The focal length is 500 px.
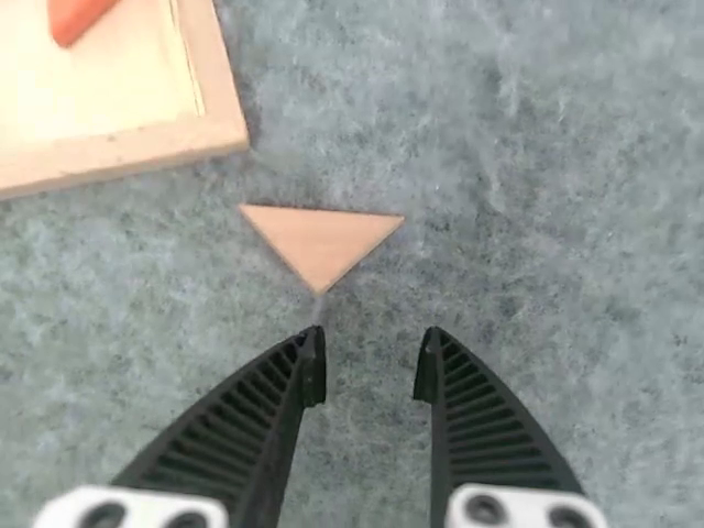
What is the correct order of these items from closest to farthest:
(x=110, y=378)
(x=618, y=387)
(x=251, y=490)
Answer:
(x=251, y=490)
(x=110, y=378)
(x=618, y=387)

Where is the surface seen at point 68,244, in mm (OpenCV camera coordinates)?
(-78, -4, 141)

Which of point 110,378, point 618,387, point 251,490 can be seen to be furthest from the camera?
point 618,387

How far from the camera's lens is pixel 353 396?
147mm

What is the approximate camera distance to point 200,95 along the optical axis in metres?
0.146

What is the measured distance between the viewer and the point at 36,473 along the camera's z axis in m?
0.131

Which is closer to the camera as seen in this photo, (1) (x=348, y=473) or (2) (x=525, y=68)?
(1) (x=348, y=473)

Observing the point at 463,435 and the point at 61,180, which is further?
the point at 61,180

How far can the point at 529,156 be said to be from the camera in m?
0.167

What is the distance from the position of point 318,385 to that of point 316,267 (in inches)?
1.46

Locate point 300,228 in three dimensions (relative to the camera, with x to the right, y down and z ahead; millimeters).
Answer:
(-14, -9, 146)

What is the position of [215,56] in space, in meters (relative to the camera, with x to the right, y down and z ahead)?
(-0.039, -0.059, 0.147)

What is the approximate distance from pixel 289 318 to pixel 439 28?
4.27 inches

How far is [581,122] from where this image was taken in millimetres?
172

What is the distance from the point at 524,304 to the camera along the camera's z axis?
160 millimetres

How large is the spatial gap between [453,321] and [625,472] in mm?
73

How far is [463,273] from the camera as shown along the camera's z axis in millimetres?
158

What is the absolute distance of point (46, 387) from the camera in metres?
0.134

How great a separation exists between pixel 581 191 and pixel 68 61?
16.5 cm

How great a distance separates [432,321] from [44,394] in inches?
4.36

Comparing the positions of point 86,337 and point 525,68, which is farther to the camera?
point 525,68

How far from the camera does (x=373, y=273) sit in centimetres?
15.3

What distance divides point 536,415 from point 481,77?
0.111 metres
